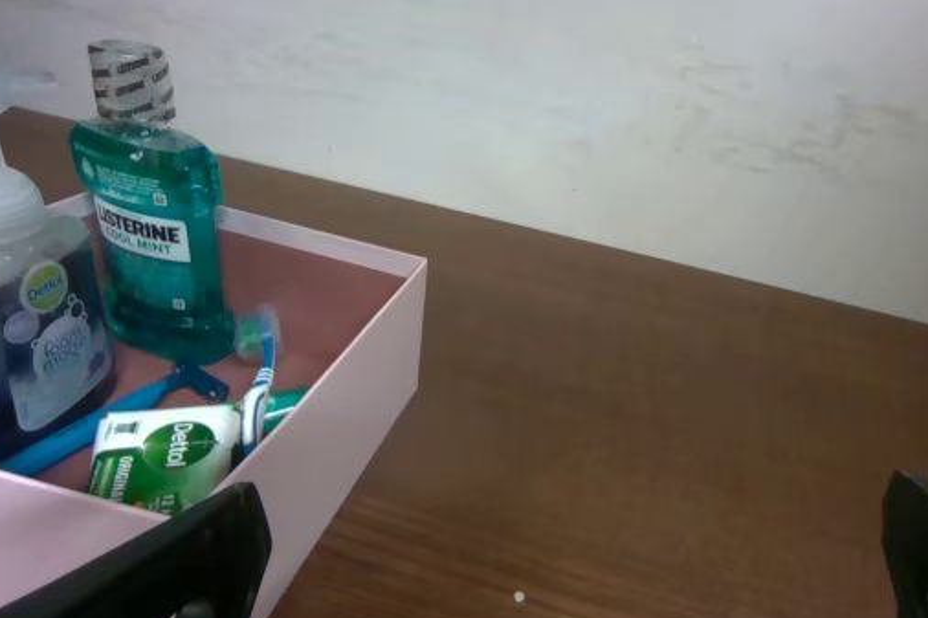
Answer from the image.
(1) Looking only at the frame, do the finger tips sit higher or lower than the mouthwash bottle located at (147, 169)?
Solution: Lower.
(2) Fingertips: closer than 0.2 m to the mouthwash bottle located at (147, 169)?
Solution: No.
